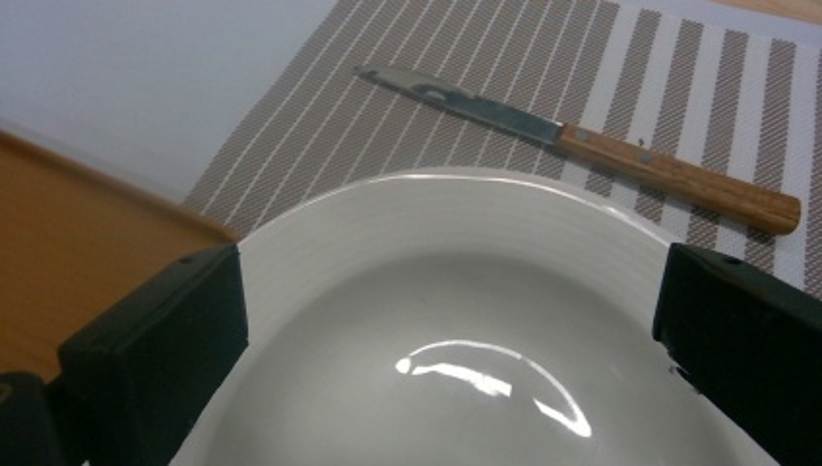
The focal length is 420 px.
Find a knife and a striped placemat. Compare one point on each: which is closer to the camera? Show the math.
Knife: at (751, 204), depth ≈ 16.7 cm
Striped placemat: at (696, 90), depth ≈ 21.0 cm
Comparison: 16.7 < 21.0
Closer: knife
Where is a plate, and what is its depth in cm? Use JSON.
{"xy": [452, 286], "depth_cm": 15.0}
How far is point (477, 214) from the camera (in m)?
0.147
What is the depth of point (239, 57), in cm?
23.1
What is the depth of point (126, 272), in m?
0.170
